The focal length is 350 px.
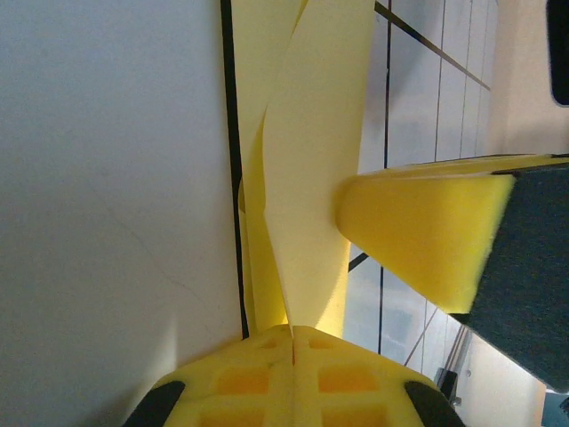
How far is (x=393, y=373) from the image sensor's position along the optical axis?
6.7cm

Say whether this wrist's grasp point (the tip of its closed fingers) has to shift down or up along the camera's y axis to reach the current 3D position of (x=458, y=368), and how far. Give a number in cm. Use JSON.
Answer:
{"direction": "down", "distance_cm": 17.0}

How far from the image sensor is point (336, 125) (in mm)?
111

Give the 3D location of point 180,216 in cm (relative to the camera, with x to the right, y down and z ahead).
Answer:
(-2.1, 0.0, 7.1)

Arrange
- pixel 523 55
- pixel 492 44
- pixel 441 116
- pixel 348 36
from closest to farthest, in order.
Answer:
pixel 348 36
pixel 441 116
pixel 492 44
pixel 523 55

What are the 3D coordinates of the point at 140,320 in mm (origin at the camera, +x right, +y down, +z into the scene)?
(-27, 20, 65)

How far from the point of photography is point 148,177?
0.209 feet

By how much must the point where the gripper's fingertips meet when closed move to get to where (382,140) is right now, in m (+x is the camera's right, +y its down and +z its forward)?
(0.043, -0.068, 0.063)

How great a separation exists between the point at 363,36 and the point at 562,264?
0.094 meters

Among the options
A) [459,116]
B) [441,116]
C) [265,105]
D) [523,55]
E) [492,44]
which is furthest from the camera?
[523,55]

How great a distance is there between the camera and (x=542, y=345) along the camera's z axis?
7.8 cm

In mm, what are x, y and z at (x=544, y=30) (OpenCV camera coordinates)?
(344, -243, 458)

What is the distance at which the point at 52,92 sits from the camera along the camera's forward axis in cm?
5.0

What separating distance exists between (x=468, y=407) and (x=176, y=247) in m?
0.744

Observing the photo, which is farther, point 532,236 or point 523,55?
point 523,55

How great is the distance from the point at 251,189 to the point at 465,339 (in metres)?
0.533

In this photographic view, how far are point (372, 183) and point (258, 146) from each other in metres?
0.032

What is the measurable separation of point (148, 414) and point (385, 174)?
0.261 ft

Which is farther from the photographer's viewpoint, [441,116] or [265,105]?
[441,116]

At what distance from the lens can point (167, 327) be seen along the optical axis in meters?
0.071

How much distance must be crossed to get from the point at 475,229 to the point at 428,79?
0.162m

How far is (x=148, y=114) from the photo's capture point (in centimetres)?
6.2

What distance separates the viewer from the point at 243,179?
0.274ft

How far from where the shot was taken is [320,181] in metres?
0.104

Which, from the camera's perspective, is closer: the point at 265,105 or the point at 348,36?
the point at 265,105

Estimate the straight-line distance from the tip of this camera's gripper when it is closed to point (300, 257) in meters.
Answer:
0.023

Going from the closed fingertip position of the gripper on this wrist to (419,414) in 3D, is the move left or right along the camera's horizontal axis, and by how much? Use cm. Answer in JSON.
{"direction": "right", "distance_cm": 2.0}
